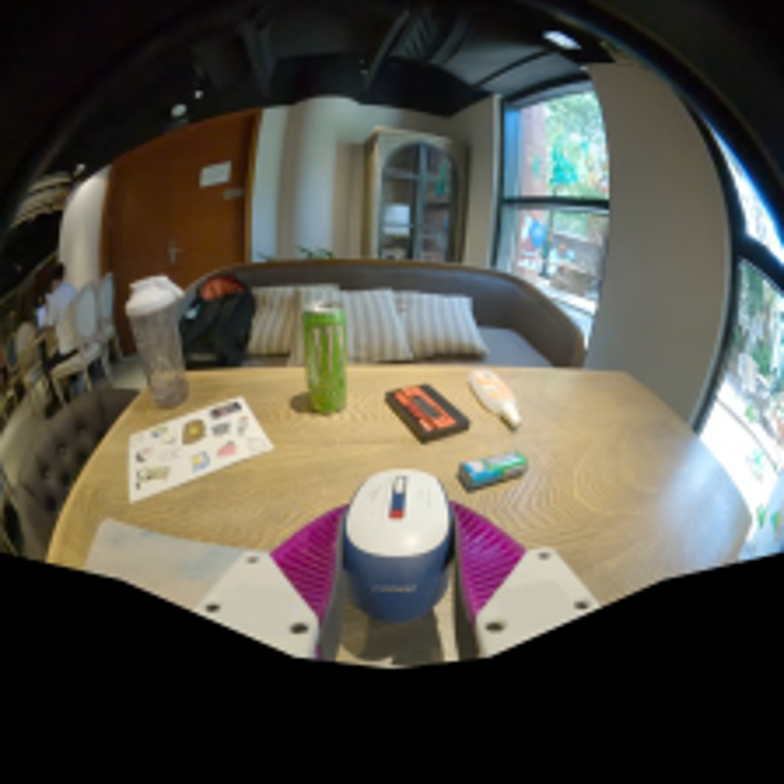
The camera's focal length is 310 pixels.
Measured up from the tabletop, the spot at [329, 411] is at 0 mm.
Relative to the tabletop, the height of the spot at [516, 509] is 0 mm.
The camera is 252 mm above the tabletop.
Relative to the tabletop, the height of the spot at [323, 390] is 38 mm.
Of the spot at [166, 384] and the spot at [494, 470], the spot at [166, 384] is higher.
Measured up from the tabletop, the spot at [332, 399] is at 23 mm.
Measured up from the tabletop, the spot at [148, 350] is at 108 mm.
